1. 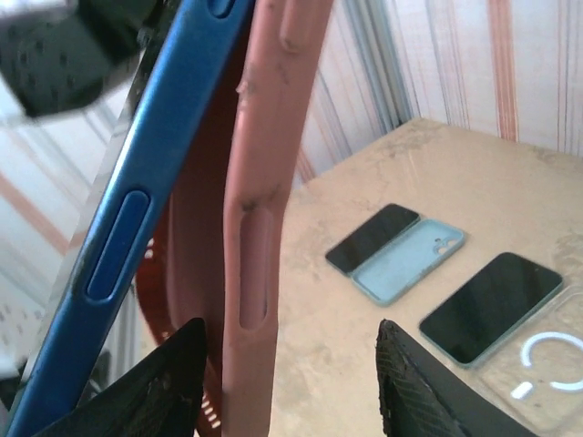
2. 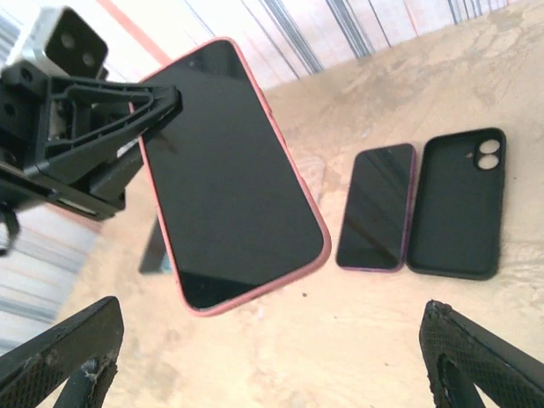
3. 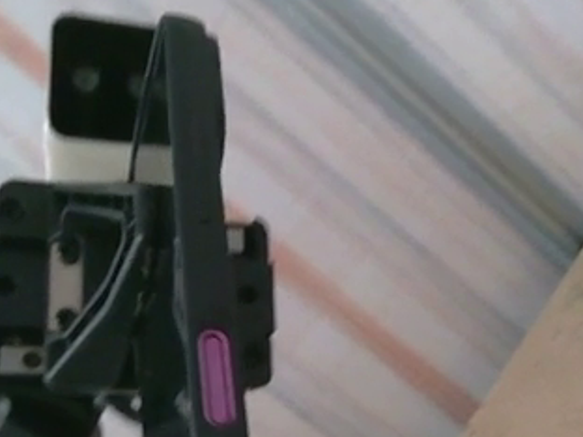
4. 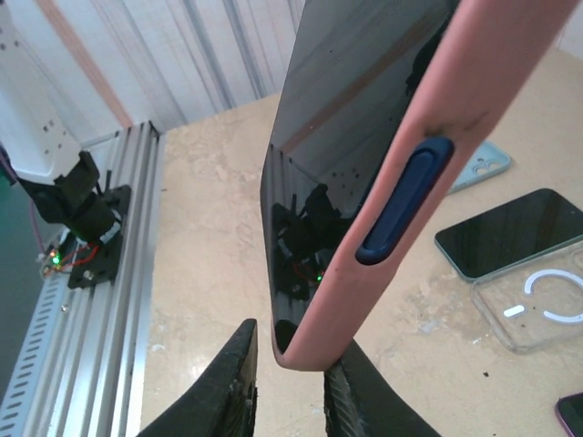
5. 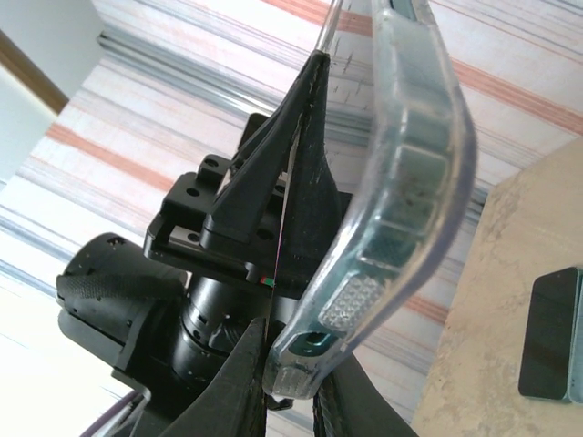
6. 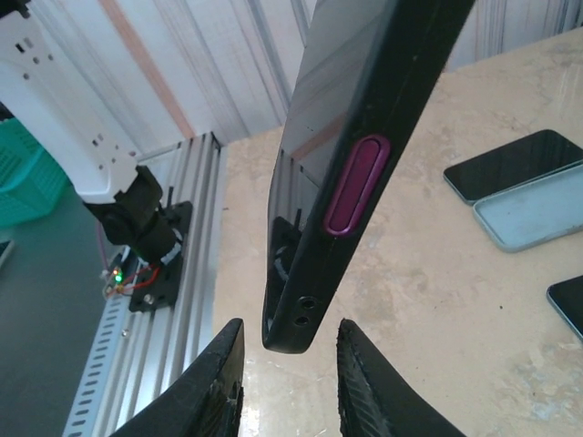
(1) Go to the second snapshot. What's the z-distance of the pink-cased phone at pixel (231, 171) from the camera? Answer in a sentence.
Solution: The estimated depth of the pink-cased phone at pixel (231, 171) from the camera is 17.1 centimeters.
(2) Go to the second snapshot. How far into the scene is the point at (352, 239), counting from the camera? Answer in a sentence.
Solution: Looking through the camera, the point at (352, 239) is about 36.9 centimeters away.
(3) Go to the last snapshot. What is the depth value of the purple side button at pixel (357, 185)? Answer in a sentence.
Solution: The distance from the camera to the purple side button at pixel (357, 185) comes out to 6.6 centimeters.
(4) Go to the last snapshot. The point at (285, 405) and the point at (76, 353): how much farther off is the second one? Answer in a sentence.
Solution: The extra depth of the point at (76, 353) over the point at (285, 405) is 13.1 centimeters.
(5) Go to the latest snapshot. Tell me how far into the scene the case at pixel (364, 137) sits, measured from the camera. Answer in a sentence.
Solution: The case at pixel (364, 137) is at a depth of 6.1 centimeters.
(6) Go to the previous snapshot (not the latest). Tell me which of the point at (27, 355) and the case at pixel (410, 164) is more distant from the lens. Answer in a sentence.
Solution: Of the point at (27, 355) and the case at pixel (410, 164), the one with the larger depth is the point at (27, 355).
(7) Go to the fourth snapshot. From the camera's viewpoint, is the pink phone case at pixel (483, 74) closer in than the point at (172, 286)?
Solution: Yep
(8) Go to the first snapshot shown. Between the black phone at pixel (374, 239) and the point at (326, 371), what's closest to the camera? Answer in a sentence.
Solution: Between the black phone at pixel (374, 239) and the point at (326, 371), the lens is nearest to the point at (326, 371).
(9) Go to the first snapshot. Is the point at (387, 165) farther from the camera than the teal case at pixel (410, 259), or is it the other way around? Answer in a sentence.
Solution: Between the point at (387, 165) and the teal case at pixel (410, 259), the one lying at greater depth is the point at (387, 165).
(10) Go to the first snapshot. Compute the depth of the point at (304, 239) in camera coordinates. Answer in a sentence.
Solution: The scene depth at the point at (304, 239) is 62.4 centimeters.
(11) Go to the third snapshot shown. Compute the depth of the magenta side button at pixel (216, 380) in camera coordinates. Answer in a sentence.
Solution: The camera is separated from the magenta side button at pixel (216, 380) by 13.0 centimeters.
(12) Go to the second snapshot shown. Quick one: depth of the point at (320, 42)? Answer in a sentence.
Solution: The point at (320, 42) sits 52.7 centimeters from the camera.
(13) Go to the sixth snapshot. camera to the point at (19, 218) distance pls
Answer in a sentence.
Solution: From the lens, the point at (19, 218) is about 74.0 centimeters away.
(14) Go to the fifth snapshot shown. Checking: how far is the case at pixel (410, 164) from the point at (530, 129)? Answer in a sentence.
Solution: Between the case at pixel (410, 164) and the point at (530, 129), the distance is 63.3 centimeters.
